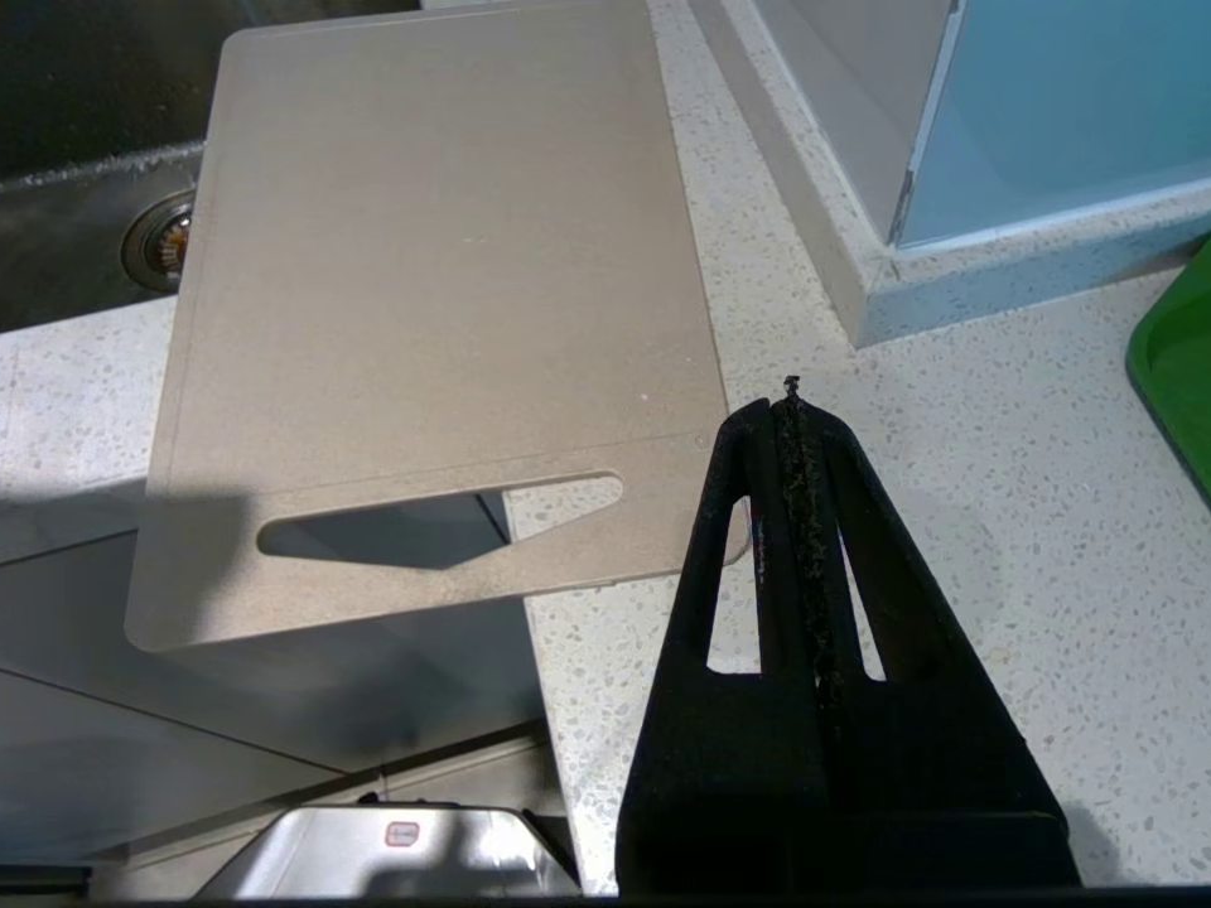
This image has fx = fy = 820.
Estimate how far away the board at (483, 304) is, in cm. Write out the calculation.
True size ≈ 24.9 cm
Endpoints: (170, 345), (703, 276)
Size in pixels = sqrt((703 - 170)^2 + (345 - 276)^2) = 537 px
Distance = focal length * true size / size in pixels = 820 * 24.9 / 537 = 38.0 cm
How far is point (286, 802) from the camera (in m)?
1.046
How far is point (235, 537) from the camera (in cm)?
32.9
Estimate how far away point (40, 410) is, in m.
0.364
